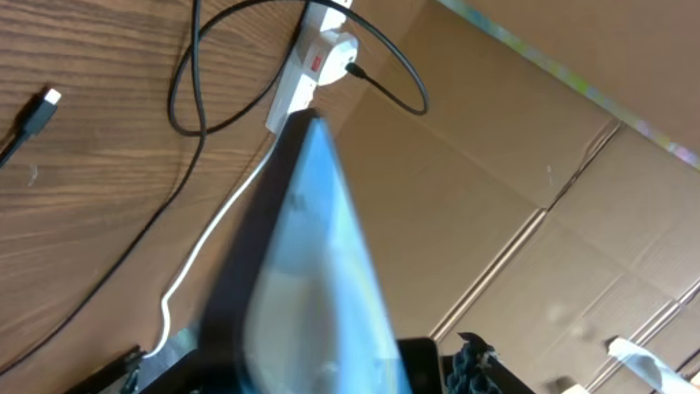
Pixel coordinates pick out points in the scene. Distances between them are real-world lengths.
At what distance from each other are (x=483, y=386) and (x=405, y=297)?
0.919 meters

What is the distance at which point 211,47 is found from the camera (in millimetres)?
357

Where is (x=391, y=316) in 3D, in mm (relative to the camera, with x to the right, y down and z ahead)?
(91, 266, 984)

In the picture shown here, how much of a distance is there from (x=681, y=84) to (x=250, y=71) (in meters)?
0.572

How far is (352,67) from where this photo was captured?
49.9 cm

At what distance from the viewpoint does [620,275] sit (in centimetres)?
88.6

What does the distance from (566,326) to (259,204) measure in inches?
38.91

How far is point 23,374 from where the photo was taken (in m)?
0.405

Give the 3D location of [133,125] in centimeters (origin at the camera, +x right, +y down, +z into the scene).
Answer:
(-16.4, -5.4, 32.8)

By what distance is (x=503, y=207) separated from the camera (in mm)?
917

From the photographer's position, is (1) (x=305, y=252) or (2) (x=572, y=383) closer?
(1) (x=305, y=252)

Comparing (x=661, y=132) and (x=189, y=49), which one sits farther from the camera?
(x=661, y=132)

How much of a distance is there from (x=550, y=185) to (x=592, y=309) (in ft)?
0.863

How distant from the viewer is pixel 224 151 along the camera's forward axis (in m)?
0.504

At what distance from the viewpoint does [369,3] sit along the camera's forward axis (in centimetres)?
62.0

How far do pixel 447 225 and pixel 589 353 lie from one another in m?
0.382

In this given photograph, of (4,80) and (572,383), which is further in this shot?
(572,383)

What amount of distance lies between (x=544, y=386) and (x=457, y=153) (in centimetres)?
51.9

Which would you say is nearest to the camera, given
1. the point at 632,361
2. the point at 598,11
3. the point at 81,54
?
the point at 81,54

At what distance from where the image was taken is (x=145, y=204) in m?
0.417

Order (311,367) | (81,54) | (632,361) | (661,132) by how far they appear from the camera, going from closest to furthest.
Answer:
(311,367), (81,54), (661,132), (632,361)

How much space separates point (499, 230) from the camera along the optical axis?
36.34 inches

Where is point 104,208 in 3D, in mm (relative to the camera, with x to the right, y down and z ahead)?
(-206, 10, 359)
